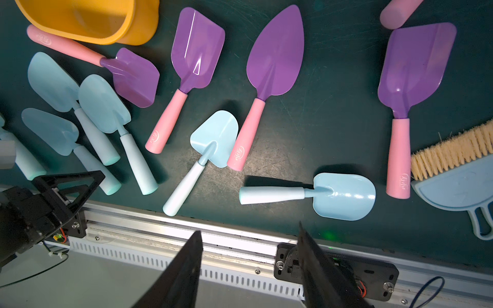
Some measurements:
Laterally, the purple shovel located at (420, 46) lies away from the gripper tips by 21 cm right.
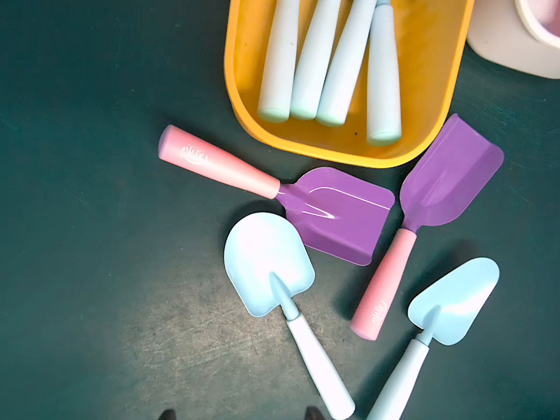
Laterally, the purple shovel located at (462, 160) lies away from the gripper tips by 21 cm right.
